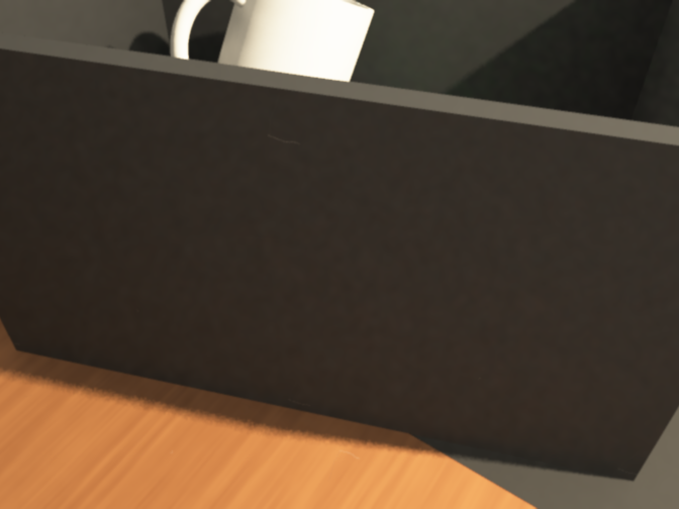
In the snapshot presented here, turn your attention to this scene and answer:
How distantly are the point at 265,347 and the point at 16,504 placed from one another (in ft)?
0.51

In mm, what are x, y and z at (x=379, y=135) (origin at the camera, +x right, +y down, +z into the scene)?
(15, -46, 277)

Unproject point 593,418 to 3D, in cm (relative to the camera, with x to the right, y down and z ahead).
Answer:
(13.1, 8.4, 36.6)

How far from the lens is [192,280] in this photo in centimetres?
36.7

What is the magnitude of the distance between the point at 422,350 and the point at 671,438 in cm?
17.1

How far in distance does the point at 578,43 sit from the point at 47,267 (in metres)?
0.37

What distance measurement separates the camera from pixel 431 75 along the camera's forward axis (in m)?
0.53

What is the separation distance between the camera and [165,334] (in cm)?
40.7

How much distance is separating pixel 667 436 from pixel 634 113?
0.753ft

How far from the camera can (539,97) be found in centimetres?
52.3

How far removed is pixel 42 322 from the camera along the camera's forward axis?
0.43 metres

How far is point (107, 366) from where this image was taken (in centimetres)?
44.5

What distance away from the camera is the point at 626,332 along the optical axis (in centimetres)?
31.8

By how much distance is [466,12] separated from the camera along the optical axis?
1.616 feet

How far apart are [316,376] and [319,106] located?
0.18m

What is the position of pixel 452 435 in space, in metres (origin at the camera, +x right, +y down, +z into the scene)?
(0.064, 0.103, 0.408)

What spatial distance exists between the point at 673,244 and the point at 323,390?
20.6 centimetres

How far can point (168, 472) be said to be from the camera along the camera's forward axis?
0.40 metres
